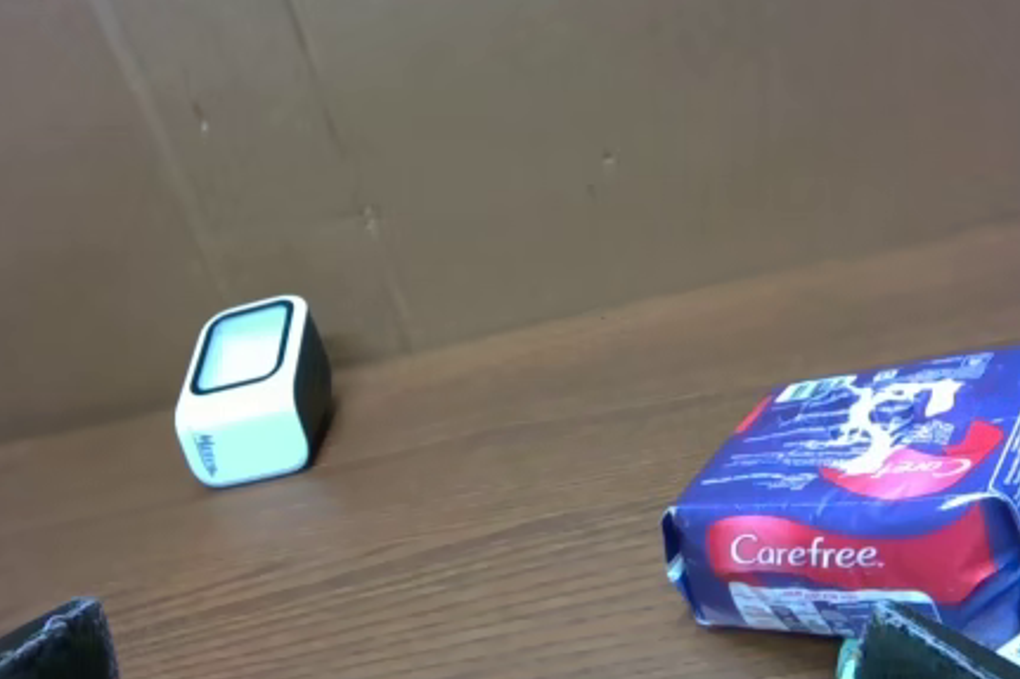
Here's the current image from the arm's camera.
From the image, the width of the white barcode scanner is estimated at 0.11 m.
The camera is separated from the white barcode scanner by 0.52 m.
